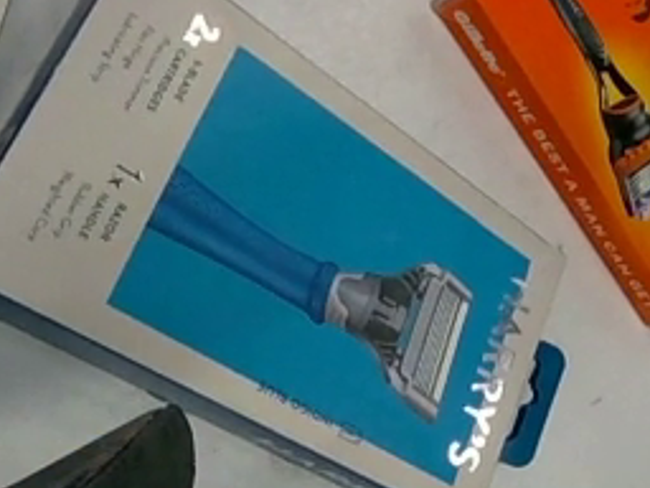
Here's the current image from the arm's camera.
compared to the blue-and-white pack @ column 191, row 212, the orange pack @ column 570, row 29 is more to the right in this shot.
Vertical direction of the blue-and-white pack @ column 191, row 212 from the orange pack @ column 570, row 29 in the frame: down
